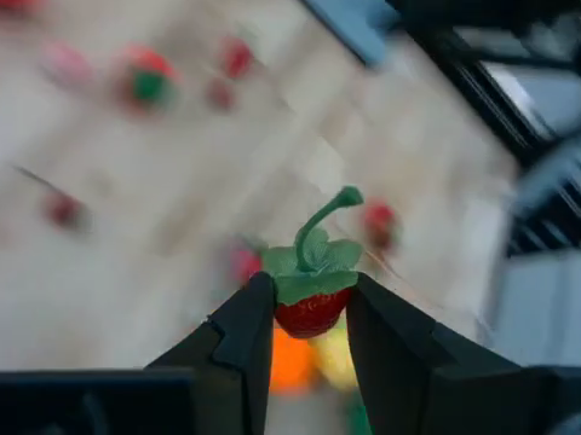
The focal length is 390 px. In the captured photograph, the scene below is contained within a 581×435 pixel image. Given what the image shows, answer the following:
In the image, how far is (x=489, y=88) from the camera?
641 millimetres

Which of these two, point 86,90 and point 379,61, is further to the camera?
point 379,61

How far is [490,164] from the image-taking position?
625mm

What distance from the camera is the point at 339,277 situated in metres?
0.099

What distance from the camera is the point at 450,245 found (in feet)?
1.695

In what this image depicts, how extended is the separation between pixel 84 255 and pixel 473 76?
2.002ft

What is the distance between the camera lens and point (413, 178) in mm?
509

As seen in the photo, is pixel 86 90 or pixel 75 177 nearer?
pixel 75 177

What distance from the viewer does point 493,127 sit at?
653 millimetres

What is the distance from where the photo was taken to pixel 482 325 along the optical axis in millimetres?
508

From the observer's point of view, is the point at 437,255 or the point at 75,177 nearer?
the point at 75,177

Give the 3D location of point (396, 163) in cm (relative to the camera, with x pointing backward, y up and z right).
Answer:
(-49.8, 6.7, 13.2)

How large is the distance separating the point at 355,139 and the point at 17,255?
0.357 m

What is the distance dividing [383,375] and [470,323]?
481mm

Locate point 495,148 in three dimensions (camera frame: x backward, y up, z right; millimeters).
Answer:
(-648, 112, 331)

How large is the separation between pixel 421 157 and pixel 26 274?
0.463 meters

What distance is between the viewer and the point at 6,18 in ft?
0.941

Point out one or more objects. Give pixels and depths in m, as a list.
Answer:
- small red strawberry (310,301): 0.096 m
